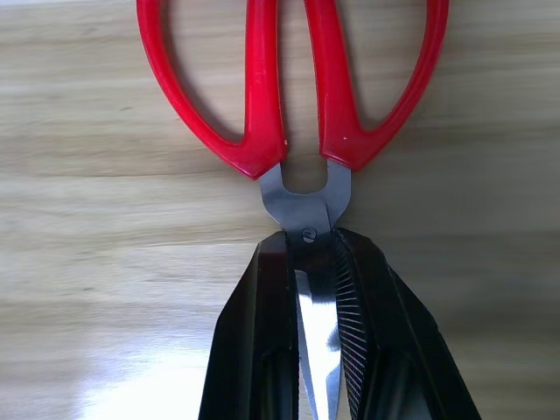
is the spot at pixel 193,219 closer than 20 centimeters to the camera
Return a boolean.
True
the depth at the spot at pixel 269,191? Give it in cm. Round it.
The depth is 10 centimeters.
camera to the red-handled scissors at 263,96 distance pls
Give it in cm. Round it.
Approximately 10 centimeters.
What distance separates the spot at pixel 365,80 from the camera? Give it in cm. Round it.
Approximately 11 centimeters.
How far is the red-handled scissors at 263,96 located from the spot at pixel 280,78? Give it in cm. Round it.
It's about 1 centimeter.
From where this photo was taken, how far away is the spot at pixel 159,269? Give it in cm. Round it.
It's 11 centimeters away.
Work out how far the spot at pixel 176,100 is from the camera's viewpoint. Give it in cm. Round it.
Close to 10 centimeters.
